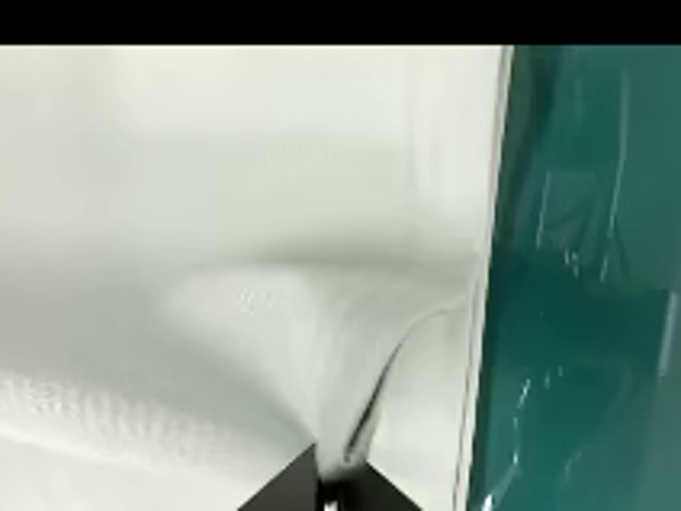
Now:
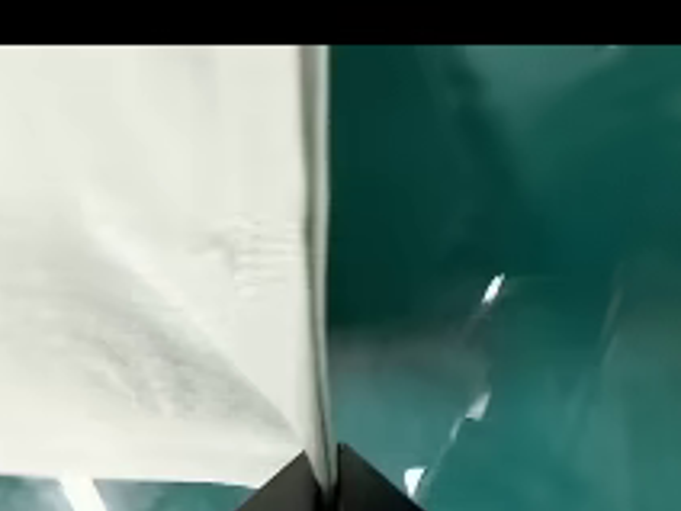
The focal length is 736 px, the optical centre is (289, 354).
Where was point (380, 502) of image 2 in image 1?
on the gripper
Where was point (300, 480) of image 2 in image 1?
on the gripper
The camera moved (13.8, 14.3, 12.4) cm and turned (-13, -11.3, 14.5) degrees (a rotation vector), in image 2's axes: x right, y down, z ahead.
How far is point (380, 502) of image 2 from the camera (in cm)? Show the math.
In image 1: it moves with the camera, so can't triangulate
Depth ≈ 13.3 cm
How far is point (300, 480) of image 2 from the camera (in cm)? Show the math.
In image 1: it moves with the camera, so can't triangulate
Depth ≈ 14.2 cm
